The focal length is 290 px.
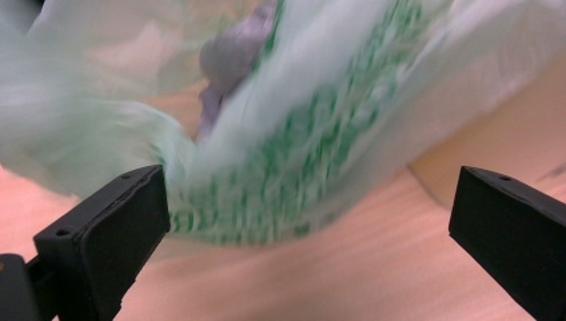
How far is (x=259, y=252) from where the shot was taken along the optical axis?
0.622ft

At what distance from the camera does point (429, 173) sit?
8.73 inches

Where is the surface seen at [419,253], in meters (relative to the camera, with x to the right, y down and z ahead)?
(0.089, 0.060, 0.188)

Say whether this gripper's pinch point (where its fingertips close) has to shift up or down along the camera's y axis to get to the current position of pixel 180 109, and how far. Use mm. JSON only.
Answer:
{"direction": "up", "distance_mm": 53}

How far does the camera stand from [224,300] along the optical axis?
17.3cm

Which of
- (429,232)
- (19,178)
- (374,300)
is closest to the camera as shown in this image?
(374,300)

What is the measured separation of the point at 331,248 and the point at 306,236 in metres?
0.018

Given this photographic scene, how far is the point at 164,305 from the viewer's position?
0.563 feet

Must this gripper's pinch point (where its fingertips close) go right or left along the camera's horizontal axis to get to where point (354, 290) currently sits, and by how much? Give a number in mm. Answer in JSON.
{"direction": "right", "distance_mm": 34}

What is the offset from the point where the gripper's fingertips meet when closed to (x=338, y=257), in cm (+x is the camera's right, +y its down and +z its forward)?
(2.6, 5.5, 7.3)

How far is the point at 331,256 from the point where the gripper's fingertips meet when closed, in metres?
0.094

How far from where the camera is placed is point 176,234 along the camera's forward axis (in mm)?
190

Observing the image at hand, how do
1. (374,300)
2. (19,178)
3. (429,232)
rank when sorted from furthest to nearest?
(19,178)
(429,232)
(374,300)

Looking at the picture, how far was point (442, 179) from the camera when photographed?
0.219 m

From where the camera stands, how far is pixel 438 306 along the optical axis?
0.170 meters

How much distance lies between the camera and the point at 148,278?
0.592 ft

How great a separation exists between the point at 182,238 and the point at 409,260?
149 millimetres

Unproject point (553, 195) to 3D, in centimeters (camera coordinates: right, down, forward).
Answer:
(19.9, 2.6, 21.1)

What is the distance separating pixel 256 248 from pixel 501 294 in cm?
15.2

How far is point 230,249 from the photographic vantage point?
19.0 centimetres

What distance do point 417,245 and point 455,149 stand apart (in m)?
0.087

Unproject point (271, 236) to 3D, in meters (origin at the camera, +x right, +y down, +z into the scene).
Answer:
(-0.008, 0.050, 0.192)

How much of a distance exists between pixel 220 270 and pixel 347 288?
0.079 meters

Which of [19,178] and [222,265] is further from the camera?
[19,178]

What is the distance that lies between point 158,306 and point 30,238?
0.342 ft

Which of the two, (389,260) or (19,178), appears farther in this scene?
(19,178)
